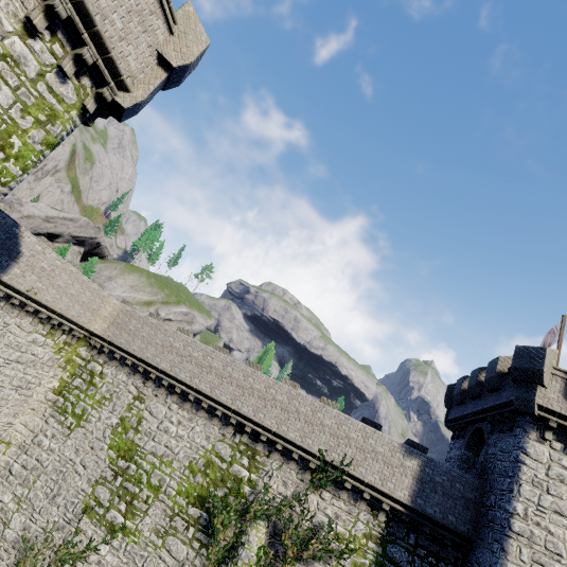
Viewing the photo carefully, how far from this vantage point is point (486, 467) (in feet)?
57.9

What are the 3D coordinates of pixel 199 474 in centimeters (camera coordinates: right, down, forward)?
(-469, 1064, 1873)

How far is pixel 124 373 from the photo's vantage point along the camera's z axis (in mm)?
21593

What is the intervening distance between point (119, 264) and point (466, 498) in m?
63.4

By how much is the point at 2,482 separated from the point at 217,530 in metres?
13.2

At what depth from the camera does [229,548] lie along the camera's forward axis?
55.5 feet

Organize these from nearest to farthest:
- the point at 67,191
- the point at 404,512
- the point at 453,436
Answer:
the point at 404,512 < the point at 453,436 < the point at 67,191

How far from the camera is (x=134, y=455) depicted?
63.9 ft

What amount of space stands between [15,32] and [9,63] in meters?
0.63

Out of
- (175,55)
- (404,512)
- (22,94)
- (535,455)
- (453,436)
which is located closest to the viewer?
(22,94)

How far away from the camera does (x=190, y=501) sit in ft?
59.6

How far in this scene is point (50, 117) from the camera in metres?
8.28

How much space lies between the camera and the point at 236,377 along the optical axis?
20529 millimetres

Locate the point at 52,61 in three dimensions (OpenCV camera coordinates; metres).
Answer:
(-5.47, -5.22, 7.89)

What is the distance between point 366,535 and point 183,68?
70.5 feet

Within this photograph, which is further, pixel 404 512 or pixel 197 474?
pixel 197 474

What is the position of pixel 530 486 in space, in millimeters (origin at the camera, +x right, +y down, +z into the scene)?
(10583, 8759, 14816)

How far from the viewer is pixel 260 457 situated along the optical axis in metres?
18.9

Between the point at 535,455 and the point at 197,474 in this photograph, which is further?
the point at 197,474

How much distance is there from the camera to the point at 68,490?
1890 centimetres

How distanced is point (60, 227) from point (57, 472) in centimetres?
4735

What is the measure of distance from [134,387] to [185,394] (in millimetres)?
3511
